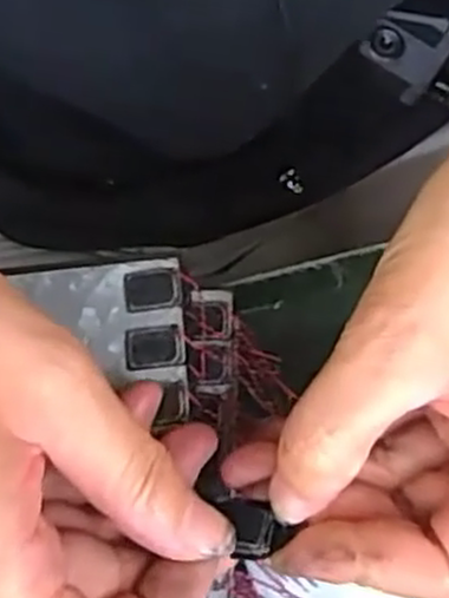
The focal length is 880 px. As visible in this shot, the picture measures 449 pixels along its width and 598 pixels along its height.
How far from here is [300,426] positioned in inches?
8.49

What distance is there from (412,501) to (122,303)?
4.28 inches

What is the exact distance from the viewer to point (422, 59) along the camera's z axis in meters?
0.265

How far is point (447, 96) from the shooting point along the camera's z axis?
0.286m

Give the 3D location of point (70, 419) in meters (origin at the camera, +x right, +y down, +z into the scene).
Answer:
(-0.035, 0.028, 0.207)

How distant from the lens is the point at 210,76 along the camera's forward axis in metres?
0.276

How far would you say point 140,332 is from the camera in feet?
0.913

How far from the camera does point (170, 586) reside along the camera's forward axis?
21.7 cm

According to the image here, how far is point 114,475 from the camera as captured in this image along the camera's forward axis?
21.1cm

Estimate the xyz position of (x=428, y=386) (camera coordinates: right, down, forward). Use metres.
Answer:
(0.049, 0.021, 0.210)

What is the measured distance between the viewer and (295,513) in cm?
22.8

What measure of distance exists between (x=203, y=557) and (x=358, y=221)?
0.273m

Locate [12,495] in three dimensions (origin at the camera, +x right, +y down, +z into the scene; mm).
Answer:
(-45, 42, 194)

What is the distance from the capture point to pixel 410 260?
213 mm

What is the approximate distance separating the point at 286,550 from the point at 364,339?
5.7 cm
